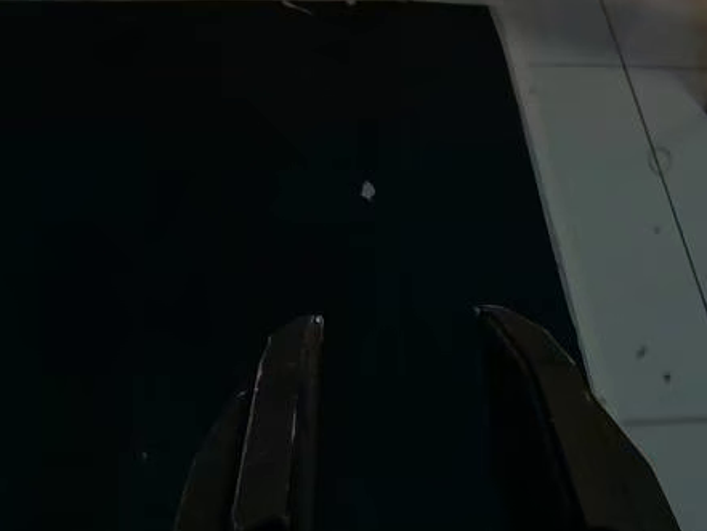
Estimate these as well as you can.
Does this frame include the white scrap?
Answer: yes
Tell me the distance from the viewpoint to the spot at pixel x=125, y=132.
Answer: Looks like 84.6cm.
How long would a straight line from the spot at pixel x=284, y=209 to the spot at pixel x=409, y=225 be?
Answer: About 15.9cm, straight-line.
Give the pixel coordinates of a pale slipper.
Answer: I don't see a pale slipper.
